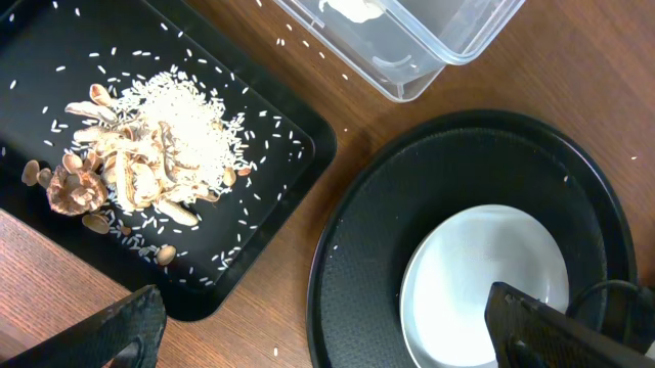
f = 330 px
> Aligning with the black tray located at (x=51, y=37). Lateral correction? Vertical correction? Round it.
22cm to the left, 6cm up
> How far is it, along the gripper's heading, from the fingertips to the black tray located at (x=51, y=37)? Round it.
21cm
